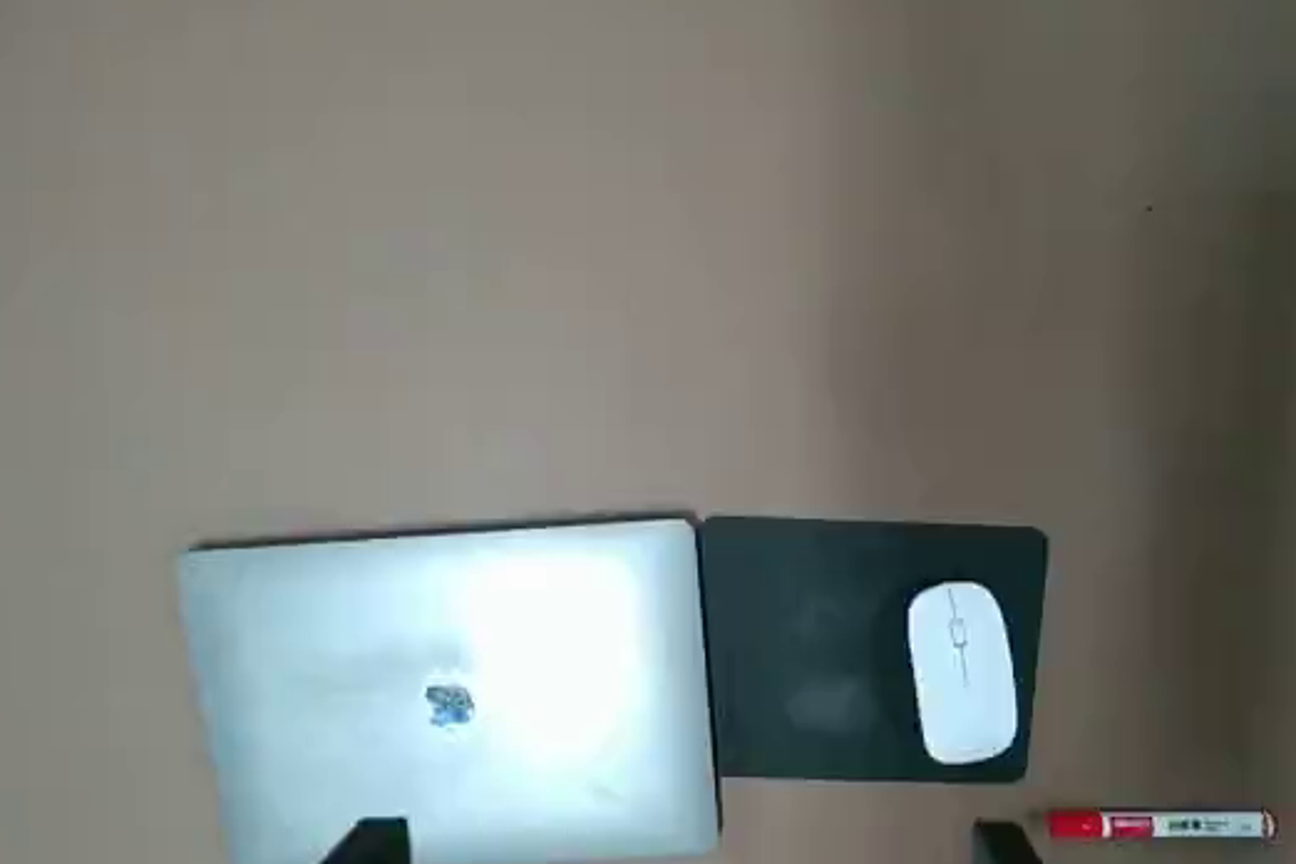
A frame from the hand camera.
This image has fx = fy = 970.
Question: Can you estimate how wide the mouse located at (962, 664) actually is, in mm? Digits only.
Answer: 57

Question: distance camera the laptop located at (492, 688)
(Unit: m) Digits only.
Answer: 0.576

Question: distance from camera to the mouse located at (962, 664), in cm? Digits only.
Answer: 56.2

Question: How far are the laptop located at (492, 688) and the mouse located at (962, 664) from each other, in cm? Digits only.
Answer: 27.8

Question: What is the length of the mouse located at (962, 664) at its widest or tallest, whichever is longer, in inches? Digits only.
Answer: 4.4

